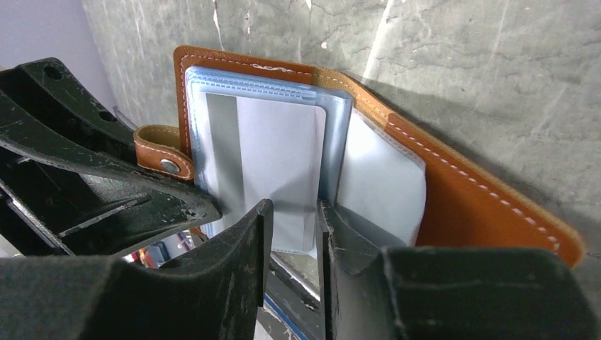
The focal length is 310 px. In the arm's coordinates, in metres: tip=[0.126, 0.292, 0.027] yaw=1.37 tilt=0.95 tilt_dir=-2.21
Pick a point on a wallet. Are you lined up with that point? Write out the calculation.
Wallet: at (478, 214)
Spot straight below the gripper: (294, 207)
Error right in the picture ≈ 0.074 m
Error up in the picture ≈ 0.033 m, ignoring height (the point only appears below the landing spot because of the viewpoint)
Picture right, in the arm's axes = (cos(yaw), sin(yaw)) = (cos(1.37), sin(1.37)) = (0.199, 0.980)
Picture up, in the arm's axes = (-sin(yaw), cos(yaw)) = (-0.980, 0.199)
Move = error right × picture right + error up × picture up = 0.074 × (0.199, 0.980) + 0.033 × (-0.980, 0.199) = (-0.018, 0.079) m
Target = tip + move = (0.126, 0.292) + (-0.018, 0.079) = (0.108, 0.371) m
Length of the move = √((-0.018)² + 0.079²) = 0.081 m
Lined up (within 0.02 m)? 0.081 ≥ 0.02, so no
